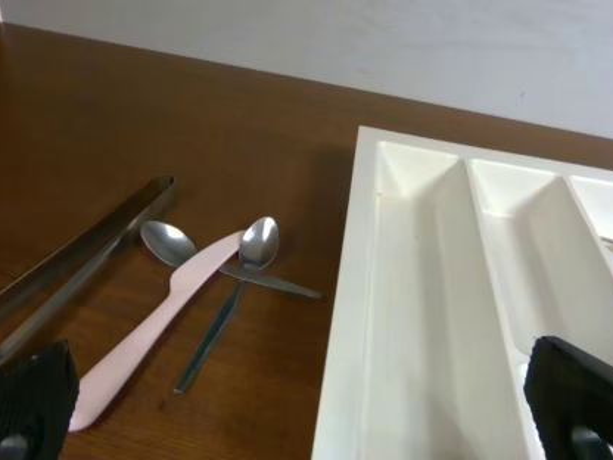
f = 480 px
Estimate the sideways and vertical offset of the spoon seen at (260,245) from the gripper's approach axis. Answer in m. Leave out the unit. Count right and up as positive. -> (-0.031, -0.104)
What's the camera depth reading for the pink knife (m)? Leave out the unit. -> 0.250
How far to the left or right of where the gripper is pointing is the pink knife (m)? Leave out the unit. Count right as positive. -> -0.106
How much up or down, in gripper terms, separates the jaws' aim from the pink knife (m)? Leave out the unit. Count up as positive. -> -0.125
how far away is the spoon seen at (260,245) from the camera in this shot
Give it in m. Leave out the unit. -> 0.330
